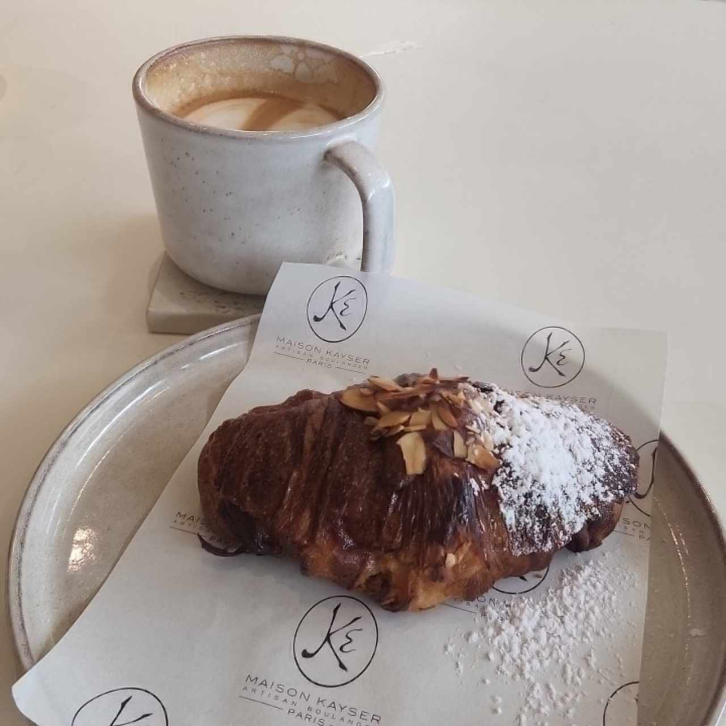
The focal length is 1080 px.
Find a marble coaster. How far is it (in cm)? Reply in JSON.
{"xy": [192, 303], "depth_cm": 44.2}
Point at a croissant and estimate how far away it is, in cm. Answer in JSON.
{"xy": [416, 485], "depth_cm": 33.9}
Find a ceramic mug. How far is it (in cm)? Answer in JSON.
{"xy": [267, 168], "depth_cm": 40.1}
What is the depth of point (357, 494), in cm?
34.1
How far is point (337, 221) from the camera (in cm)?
43.0
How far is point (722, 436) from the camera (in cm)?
41.8
